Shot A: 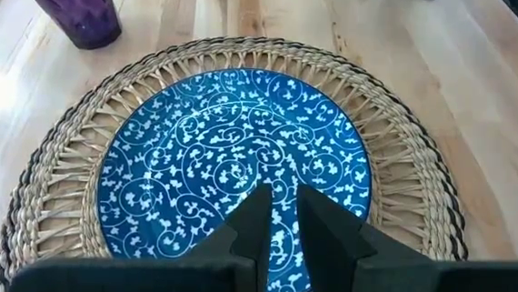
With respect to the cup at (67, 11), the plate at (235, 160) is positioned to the right in the frame.
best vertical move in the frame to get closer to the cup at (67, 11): up
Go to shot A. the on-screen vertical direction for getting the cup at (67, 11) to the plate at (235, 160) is down
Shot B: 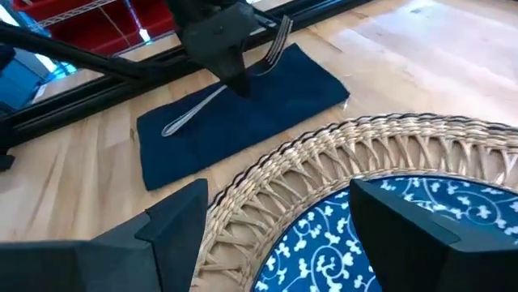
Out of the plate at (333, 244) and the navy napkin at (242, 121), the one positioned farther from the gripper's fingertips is the navy napkin.
